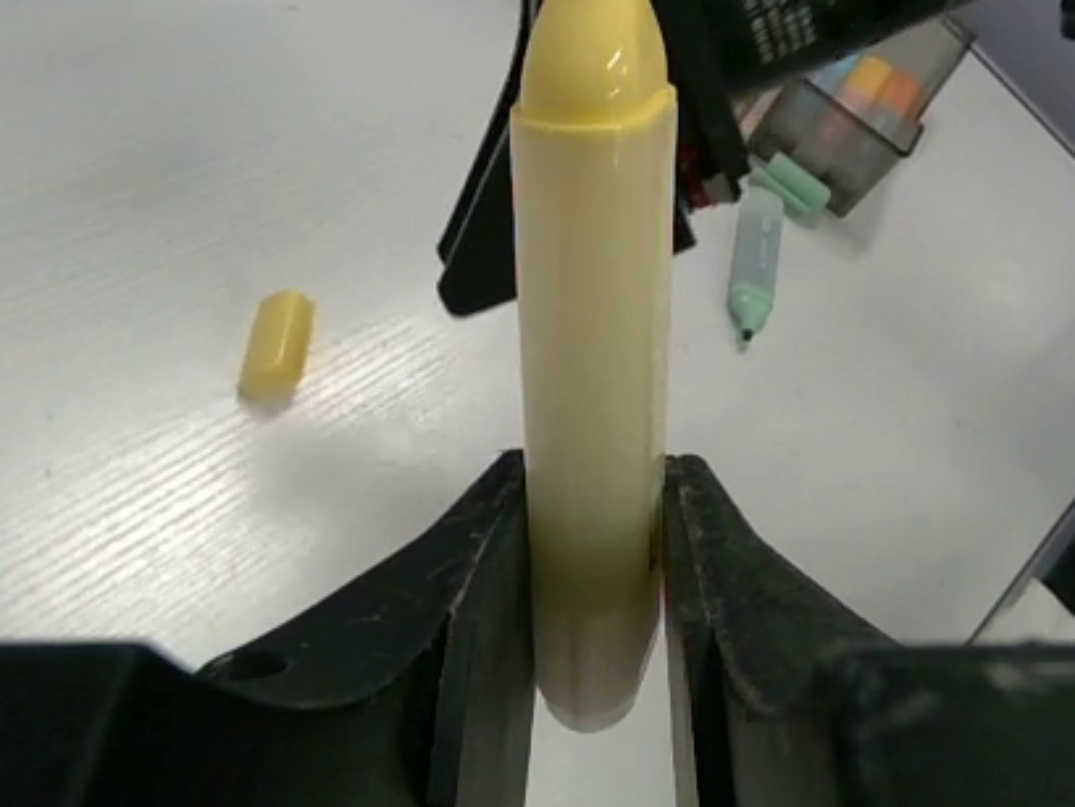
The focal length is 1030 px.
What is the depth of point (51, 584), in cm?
34.1
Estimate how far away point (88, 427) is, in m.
0.37
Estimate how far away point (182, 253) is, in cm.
42.1
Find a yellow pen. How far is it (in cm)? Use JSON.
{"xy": [592, 135], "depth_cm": 9.5}
